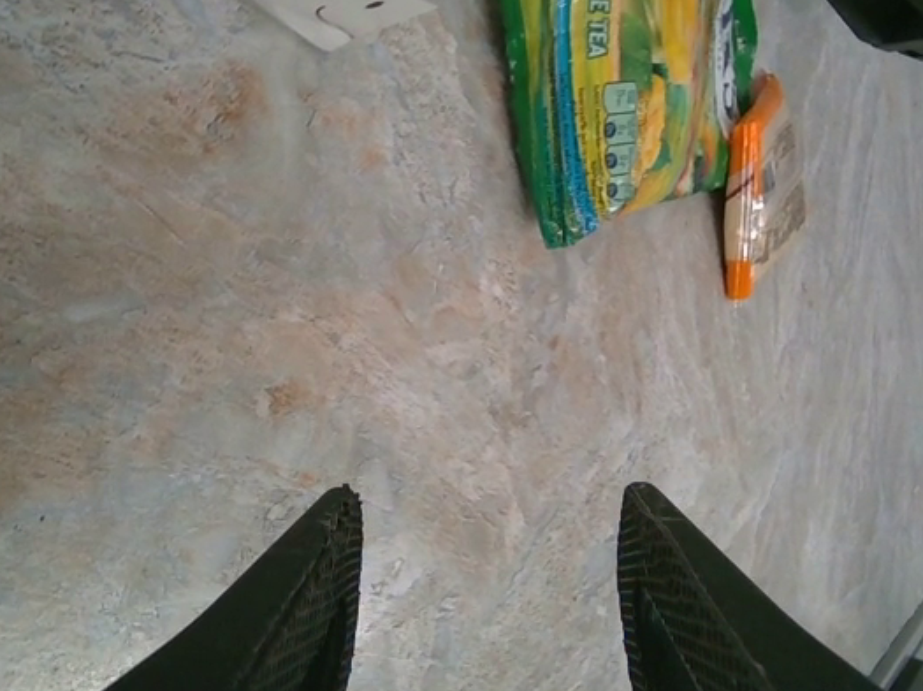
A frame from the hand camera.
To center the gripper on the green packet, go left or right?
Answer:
right
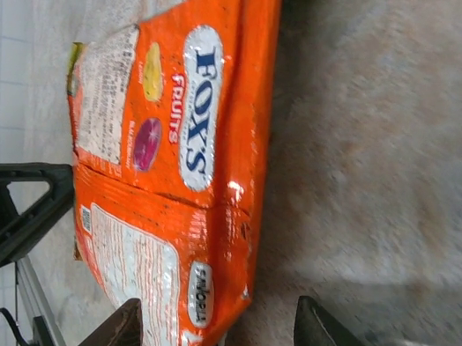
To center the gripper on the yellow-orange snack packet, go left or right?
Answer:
left
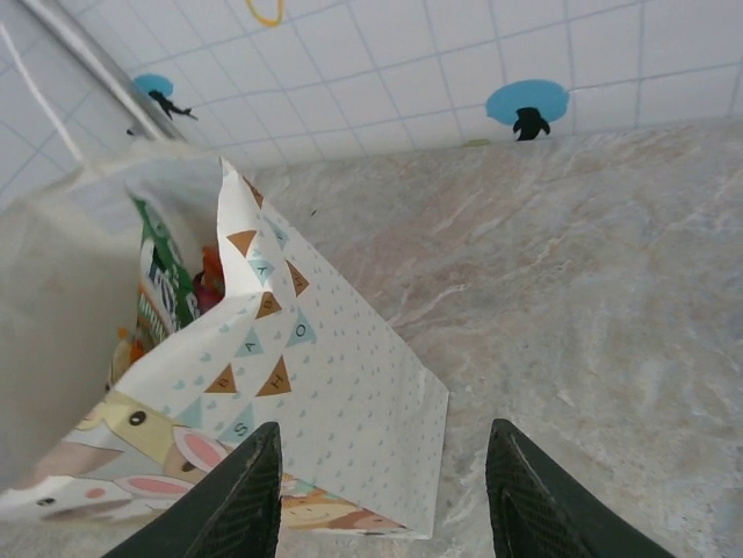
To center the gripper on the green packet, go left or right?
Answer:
left
